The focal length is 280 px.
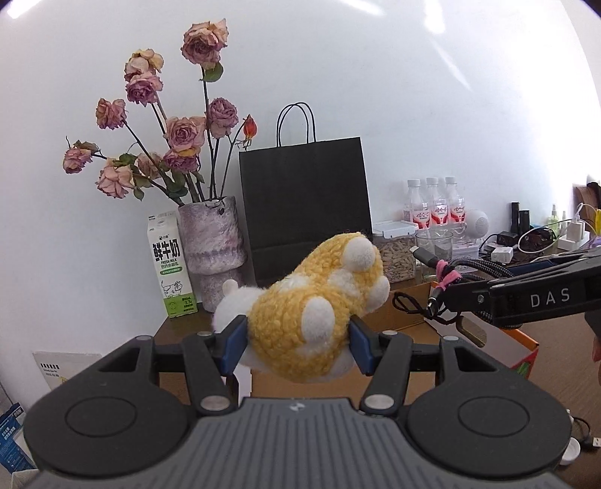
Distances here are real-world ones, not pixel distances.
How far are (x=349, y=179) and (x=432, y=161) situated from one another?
0.986 feet

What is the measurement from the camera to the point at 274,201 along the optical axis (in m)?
0.551

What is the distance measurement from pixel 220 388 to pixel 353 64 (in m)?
0.755

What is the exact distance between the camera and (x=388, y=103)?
2.043 feet

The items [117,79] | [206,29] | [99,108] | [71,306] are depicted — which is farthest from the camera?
[71,306]

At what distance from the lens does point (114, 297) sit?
2.174ft

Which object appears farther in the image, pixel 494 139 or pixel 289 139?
pixel 494 139

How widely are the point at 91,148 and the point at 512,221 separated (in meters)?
1.162

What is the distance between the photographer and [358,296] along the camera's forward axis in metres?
0.150

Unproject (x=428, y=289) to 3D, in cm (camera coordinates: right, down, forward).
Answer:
(20.5, 6.0, 40.7)

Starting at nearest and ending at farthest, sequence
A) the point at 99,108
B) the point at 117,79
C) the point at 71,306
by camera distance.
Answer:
1. the point at 99,108
2. the point at 117,79
3. the point at 71,306

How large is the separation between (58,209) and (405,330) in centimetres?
92.9

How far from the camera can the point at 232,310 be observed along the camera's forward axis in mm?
144

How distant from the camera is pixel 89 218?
61.3 cm

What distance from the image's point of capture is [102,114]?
380mm

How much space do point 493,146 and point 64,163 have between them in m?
1.111

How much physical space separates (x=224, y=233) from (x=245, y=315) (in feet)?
1.418

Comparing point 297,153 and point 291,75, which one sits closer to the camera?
point 297,153

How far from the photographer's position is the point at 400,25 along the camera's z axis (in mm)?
573

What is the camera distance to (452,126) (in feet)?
2.120

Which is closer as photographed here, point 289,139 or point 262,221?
point 262,221

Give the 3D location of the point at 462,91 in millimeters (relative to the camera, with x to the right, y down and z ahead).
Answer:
(486, -472, 626)

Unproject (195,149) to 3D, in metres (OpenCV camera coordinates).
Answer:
(-0.178, -0.177, 0.441)
